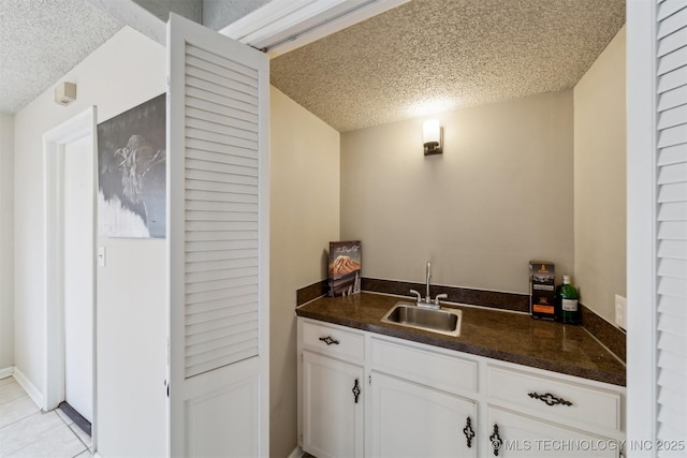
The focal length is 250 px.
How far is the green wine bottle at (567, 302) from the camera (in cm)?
136.7
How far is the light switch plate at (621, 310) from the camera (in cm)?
102.9
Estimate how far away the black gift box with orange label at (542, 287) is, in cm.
146.3
